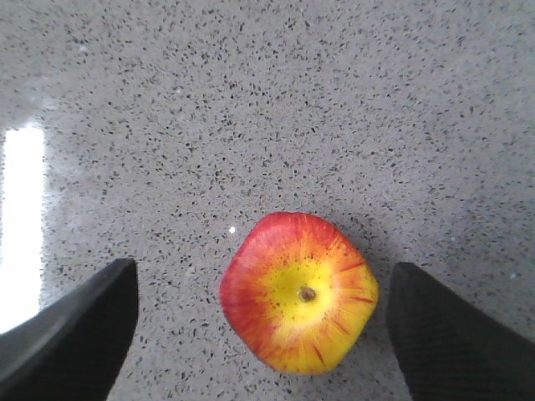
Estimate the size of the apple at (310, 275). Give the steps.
Physical span ≈ 6.4 cm
Edges: (257, 355), (340, 231)
Span in the image = √((340 − 257)² + (355 − 231)²) = 149 px
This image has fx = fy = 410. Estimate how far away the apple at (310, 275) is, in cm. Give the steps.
Depth = focal length × physical span / span in the image = 410 × 6.4 / 149 = 17.6 cm
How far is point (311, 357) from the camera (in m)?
0.170
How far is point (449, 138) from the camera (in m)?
0.260
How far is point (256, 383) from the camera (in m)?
0.230
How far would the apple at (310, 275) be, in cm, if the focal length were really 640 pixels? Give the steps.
Depth = focal length × physical span / span in the image = 640 × 6.4 / 149 = 27.5 cm
